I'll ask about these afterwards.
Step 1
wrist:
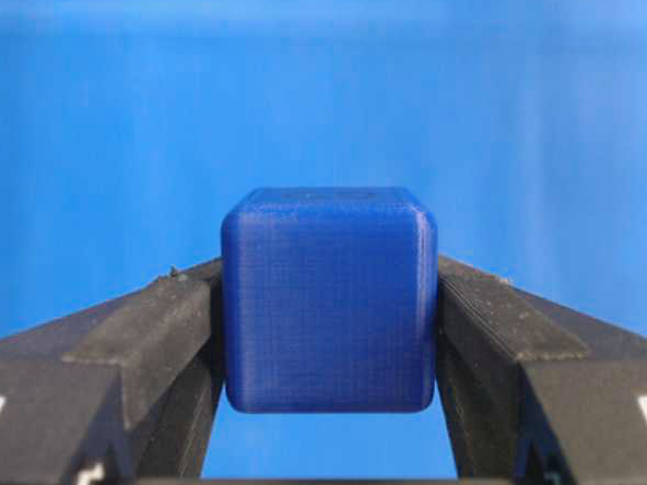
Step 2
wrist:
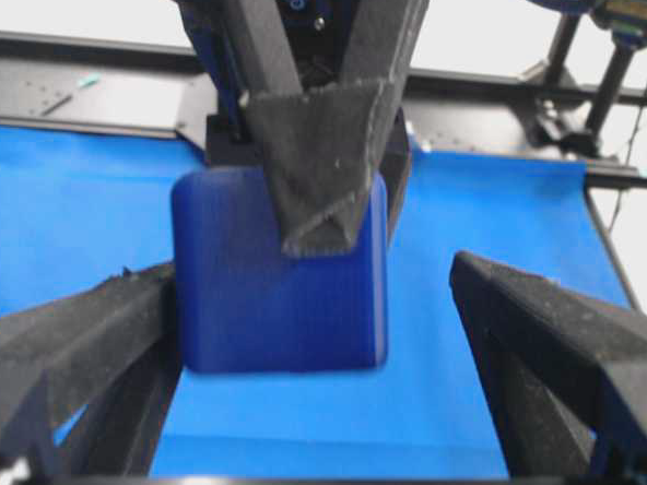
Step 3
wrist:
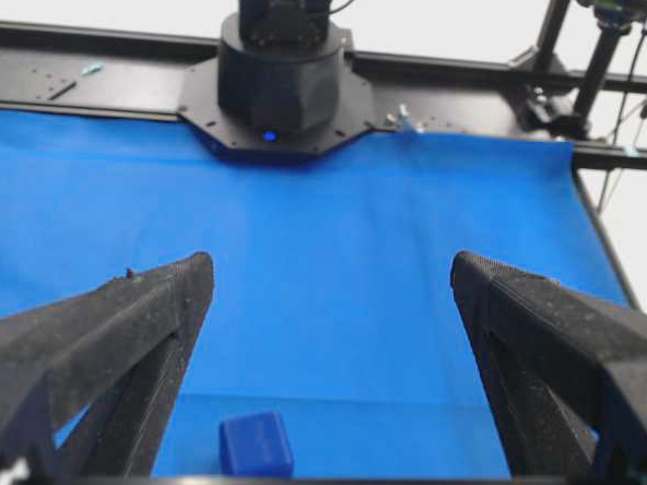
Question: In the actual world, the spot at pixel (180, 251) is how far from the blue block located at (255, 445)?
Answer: 25.3 cm

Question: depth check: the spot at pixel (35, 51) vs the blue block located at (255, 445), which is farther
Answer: the spot at pixel (35, 51)

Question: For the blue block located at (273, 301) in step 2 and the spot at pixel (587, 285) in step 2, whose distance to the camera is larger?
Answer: the spot at pixel (587, 285) in step 2

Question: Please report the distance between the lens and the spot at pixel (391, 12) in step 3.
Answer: 96.0 cm

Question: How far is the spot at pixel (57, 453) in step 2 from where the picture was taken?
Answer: 9.8 cm

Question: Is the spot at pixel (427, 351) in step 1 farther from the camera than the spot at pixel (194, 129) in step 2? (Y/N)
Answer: N

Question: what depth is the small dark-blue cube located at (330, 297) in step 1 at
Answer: 13.1 cm

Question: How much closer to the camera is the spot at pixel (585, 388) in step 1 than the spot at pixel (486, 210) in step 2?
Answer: 56.5 cm

